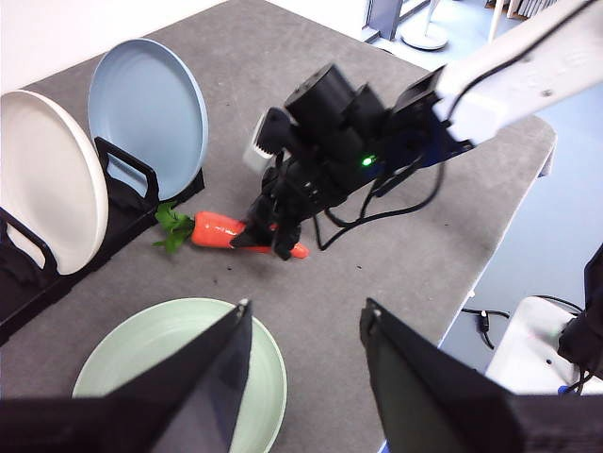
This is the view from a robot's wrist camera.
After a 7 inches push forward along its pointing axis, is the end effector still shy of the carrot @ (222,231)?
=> Yes.
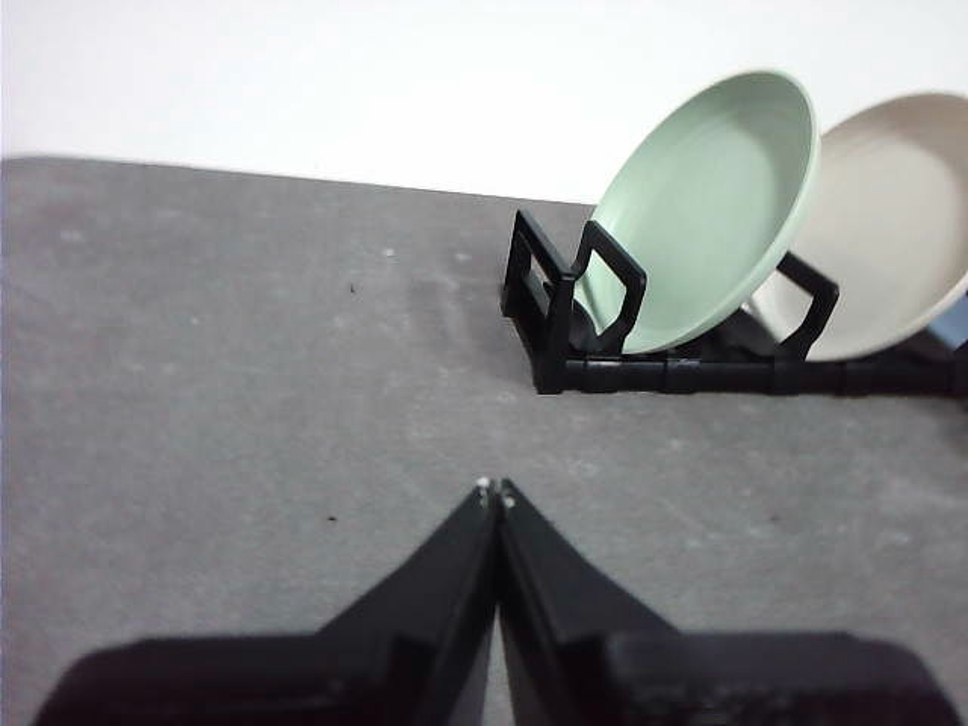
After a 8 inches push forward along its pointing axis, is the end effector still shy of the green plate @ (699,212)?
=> Yes.
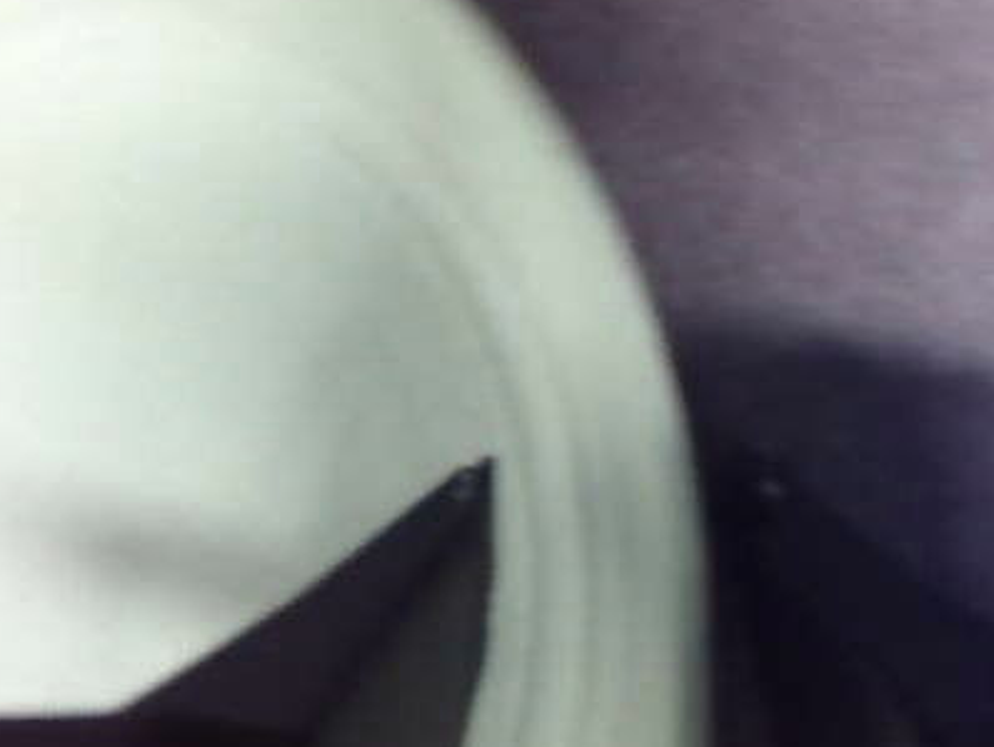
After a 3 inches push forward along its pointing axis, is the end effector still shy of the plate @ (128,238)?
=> No.
